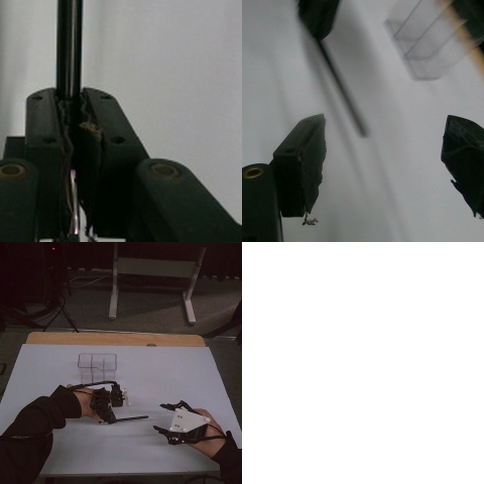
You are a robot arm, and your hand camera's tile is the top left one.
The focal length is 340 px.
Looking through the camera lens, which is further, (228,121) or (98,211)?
(228,121)

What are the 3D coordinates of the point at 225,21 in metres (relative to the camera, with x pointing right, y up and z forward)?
(0.050, 0.050, 0.185)

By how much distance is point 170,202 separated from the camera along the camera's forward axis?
2.58 inches

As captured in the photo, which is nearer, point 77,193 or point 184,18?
point 77,193

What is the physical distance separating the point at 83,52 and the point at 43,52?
0.77 inches

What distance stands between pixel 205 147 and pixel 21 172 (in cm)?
13.5

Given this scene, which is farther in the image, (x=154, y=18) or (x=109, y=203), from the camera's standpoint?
(x=154, y=18)

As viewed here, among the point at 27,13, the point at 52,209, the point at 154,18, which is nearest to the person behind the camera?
the point at 52,209

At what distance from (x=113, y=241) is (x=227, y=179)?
0.067 metres

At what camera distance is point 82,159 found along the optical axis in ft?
0.289

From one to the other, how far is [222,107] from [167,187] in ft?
0.424

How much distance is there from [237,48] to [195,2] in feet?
0.105

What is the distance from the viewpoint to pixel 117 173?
0.078 meters

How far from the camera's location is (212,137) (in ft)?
0.625

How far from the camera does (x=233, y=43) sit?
188 mm

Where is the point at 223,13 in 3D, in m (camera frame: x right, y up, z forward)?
(0.049, 0.054, 0.184)

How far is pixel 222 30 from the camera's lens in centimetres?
18.5

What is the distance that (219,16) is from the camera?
18.4 cm

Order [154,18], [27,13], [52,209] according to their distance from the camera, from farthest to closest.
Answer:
[154,18] > [27,13] > [52,209]

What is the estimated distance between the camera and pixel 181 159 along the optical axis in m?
0.186

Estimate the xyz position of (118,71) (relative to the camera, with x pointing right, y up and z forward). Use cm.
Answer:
(-0.2, 2.4, 16.9)

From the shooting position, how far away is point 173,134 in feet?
0.600

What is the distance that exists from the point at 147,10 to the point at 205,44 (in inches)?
1.36
